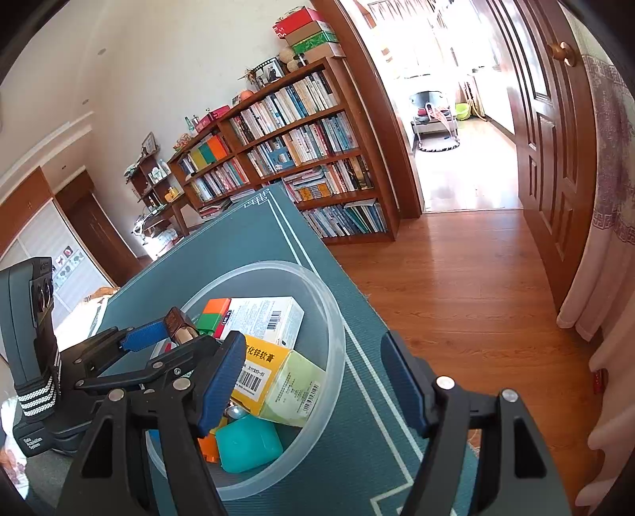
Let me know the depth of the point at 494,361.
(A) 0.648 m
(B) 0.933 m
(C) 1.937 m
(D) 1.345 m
A
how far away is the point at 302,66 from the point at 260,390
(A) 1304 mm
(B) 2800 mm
A
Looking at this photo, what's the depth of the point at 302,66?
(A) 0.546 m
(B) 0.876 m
B
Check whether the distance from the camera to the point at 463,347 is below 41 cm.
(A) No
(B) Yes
A
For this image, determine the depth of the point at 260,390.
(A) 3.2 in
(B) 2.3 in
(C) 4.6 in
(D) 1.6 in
C
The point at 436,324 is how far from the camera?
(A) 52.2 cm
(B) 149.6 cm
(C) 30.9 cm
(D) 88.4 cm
D
